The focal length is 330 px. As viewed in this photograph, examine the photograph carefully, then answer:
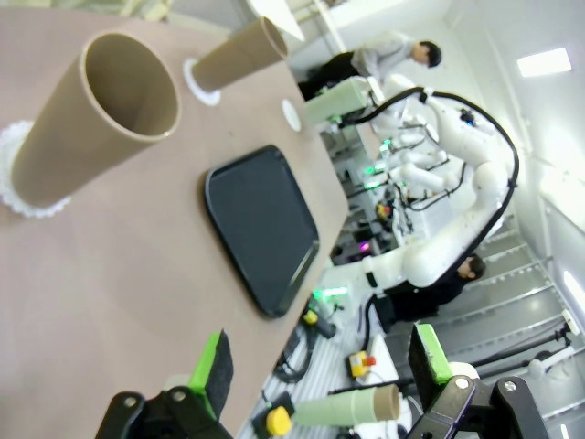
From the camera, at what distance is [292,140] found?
87.2 centimetres

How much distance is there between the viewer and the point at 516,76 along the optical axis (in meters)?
2.941

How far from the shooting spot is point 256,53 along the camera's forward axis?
0.483 meters

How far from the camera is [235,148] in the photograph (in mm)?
595

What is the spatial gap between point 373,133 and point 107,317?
2.652 meters

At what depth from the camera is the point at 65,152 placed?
17.9 cm

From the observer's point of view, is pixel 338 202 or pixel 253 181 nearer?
pixel 253 181

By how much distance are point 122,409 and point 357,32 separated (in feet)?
14.685

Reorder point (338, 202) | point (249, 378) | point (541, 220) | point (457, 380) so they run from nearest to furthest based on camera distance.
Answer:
point (457, 380)
point (249, 378)
point (338, 202)
point (541, 220)

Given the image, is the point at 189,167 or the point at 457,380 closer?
the point at 457,380

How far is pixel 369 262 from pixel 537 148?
11.387ft

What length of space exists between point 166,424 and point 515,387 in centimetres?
10.9

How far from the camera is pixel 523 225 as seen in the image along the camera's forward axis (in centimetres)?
403.3

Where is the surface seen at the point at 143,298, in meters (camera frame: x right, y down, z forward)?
(-0.157, 0.079, 0.326)

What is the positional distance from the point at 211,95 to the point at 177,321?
40.7 centimetres

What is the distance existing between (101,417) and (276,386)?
542mm

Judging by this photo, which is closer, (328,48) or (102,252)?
(102,252)

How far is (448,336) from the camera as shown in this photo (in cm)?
347.6

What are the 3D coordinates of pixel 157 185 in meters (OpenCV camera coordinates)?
(-0.168, -0.049, 0.394)

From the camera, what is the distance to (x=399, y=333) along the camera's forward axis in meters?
3.425

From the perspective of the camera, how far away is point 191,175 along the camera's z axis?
0.461m

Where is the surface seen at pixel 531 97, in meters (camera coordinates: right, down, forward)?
(2.645, -1.404, 2.821)

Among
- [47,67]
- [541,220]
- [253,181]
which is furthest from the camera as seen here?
[541,220]
